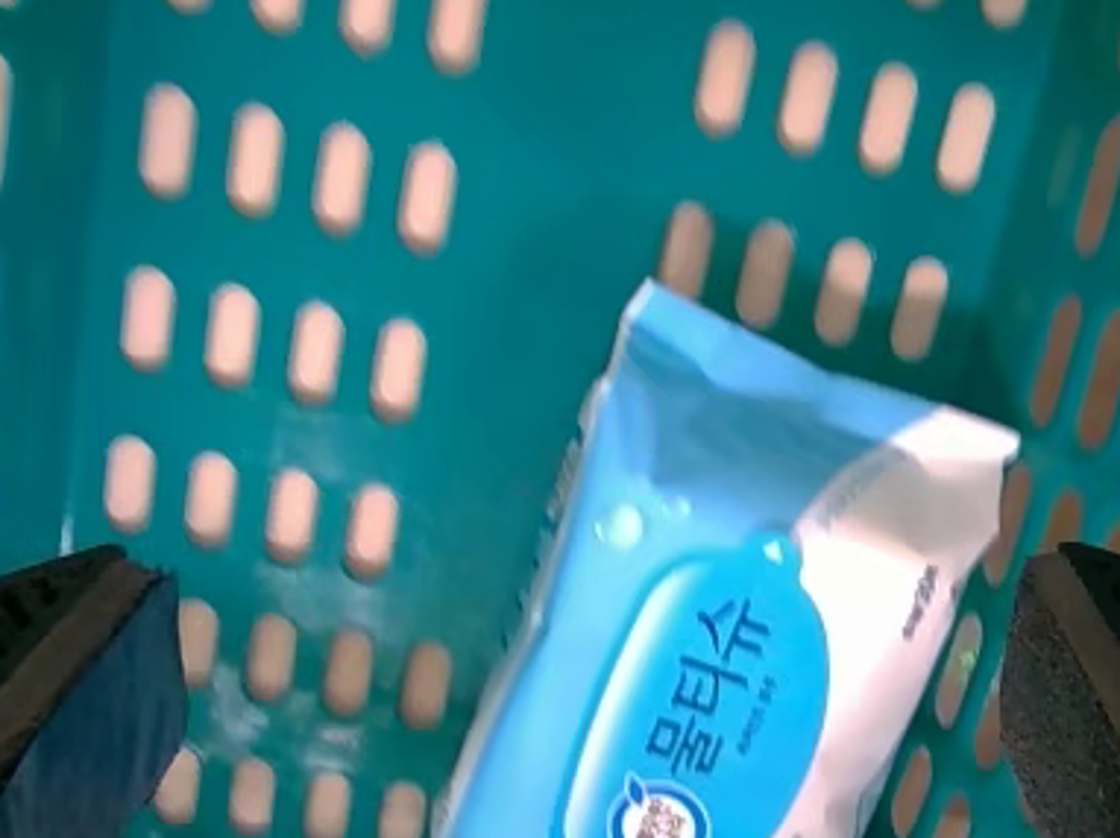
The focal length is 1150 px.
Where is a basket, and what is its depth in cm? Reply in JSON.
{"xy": [218, 156], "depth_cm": 23.6}
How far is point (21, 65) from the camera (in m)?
0.204
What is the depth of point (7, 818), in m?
0.081
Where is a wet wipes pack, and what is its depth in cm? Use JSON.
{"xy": [772, 525], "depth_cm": 21.2}
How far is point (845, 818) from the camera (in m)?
0.232
